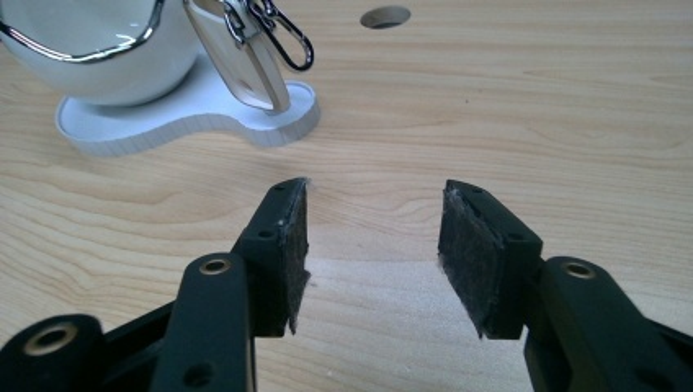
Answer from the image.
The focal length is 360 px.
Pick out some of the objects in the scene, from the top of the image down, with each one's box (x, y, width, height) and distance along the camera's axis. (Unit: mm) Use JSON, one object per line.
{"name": "silver white bowl", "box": [0, 0, 199, 106], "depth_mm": 235}
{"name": "white stand", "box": [56, 54, 264, 103], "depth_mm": 278}

